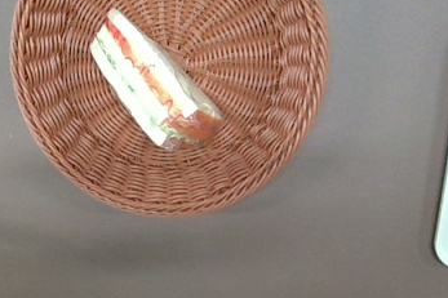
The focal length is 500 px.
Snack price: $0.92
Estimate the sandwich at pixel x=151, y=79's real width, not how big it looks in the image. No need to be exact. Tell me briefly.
Best guess: 6 cm.
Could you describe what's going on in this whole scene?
A round brown woven basket sits on a plain grey surface, holding a wedge-shaped sandwich with white bread and red, orange and green fillings. At the right edge, part of a pale object with a rounded corner is just in view.
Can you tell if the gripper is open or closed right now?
No, the gripper's fingers aren't visible in this photo, so I can't tell.
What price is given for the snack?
$0.92
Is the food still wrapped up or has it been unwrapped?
It looks still wrapped in clear plastic.
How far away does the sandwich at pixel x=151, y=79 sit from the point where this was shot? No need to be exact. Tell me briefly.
About 43 cm from the camera.
